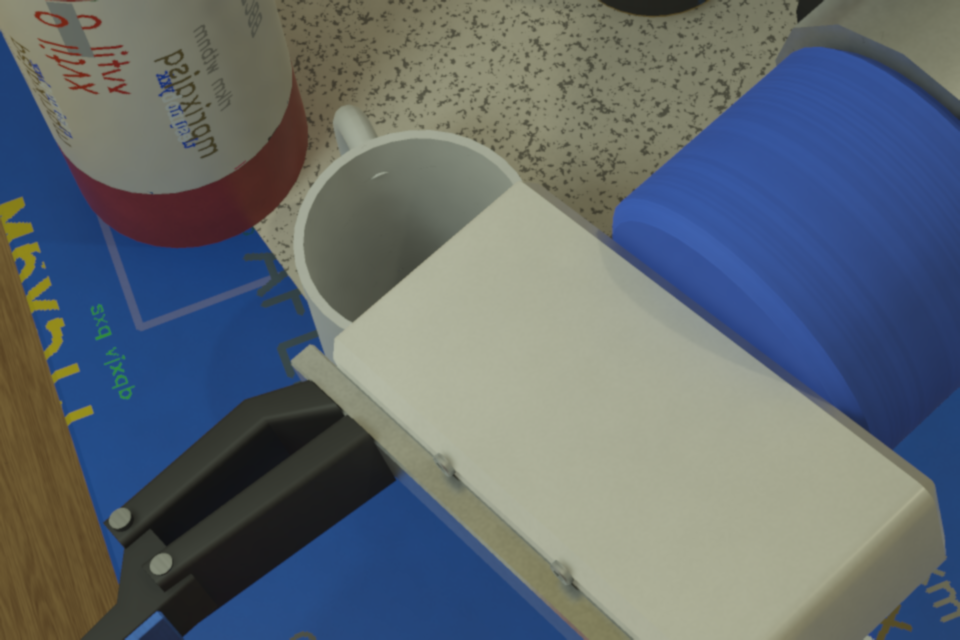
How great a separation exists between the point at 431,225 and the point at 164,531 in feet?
0.981

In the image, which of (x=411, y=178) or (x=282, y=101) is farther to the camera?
(x=282, y=101)

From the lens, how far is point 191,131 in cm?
67.8

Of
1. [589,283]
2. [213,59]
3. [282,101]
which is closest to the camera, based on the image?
[589,283]

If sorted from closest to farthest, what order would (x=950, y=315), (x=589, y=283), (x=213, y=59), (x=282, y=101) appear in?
(x=950, y=315) → (x=589, y=283) → (x=213, y=59) → (x=282, y=101)

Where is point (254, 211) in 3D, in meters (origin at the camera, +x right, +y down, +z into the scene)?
(-0.081, -0.039, 0.739)

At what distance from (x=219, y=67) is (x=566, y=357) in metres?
0.305

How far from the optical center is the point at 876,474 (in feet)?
1.161

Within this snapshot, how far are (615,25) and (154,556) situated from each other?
42.8cm

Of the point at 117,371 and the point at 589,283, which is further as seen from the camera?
the point at 117,371

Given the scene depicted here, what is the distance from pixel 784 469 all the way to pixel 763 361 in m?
0.024

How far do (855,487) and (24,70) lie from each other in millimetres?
395

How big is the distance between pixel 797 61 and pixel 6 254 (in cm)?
149.2

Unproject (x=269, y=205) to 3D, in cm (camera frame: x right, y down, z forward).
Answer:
(-7.6, -4.1, 74.3)

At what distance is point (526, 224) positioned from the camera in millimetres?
407

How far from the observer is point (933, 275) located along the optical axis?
367 millimetres

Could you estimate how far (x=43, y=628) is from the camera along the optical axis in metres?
1.652

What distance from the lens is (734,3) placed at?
0.774 m

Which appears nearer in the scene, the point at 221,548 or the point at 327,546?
the point at 221,548

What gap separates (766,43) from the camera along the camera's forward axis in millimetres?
765

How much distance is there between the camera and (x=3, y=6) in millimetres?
624

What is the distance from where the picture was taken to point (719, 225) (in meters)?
0.366

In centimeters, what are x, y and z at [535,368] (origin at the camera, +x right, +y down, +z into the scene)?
(1.0, 0.9, 38.6)
